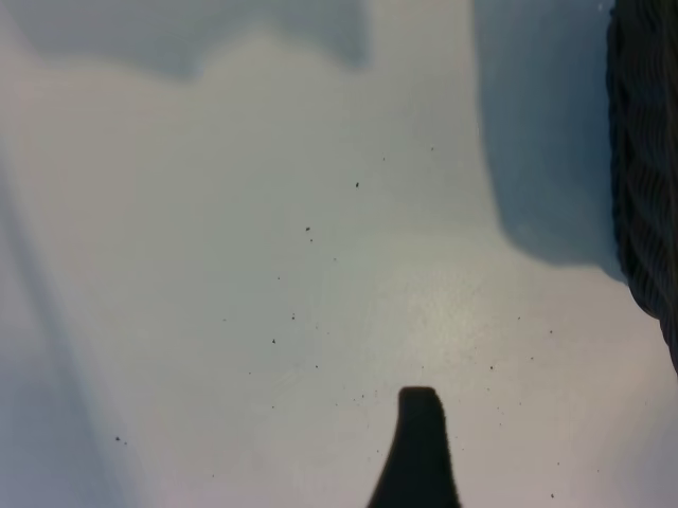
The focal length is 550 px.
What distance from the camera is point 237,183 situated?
0.674 feet

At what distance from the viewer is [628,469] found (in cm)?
25.6

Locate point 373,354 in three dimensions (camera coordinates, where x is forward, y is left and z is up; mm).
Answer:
(228, -12, -47)

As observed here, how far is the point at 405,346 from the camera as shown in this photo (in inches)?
9.01

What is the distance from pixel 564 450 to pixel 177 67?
0.23 meters

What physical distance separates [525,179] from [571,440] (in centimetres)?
12.3

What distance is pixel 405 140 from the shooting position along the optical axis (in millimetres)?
210

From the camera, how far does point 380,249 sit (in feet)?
0.72

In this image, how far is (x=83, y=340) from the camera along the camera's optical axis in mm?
211

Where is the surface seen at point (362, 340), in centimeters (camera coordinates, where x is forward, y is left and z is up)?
(22.6, -0.7, -4.1)

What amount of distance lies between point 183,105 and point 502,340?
15.9cm

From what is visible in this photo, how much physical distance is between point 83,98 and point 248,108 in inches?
2.23

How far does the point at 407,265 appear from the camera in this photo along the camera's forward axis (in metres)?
0.22

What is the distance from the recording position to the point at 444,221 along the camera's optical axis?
0.22 m

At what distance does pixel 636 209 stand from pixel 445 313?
0.08 metres

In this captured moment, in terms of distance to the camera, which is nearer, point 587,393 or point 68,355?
point 68,355

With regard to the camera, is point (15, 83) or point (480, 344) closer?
point (15, 83)

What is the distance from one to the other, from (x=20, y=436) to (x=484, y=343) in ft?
0.62

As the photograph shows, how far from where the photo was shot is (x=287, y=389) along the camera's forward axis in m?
0.23

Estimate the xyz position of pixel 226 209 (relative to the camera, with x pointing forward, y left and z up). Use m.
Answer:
(0.207, 0.045, 0.012)

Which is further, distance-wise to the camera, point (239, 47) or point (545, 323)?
point (545, 323)
